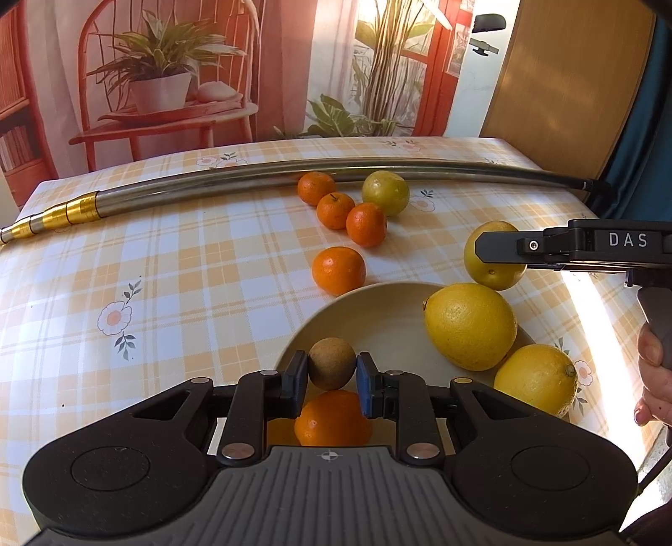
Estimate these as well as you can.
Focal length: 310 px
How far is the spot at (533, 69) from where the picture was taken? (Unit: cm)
~44.8 cm
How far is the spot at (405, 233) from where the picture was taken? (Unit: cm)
~29.5 cm
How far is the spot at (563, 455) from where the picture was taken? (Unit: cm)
~4.7 cm
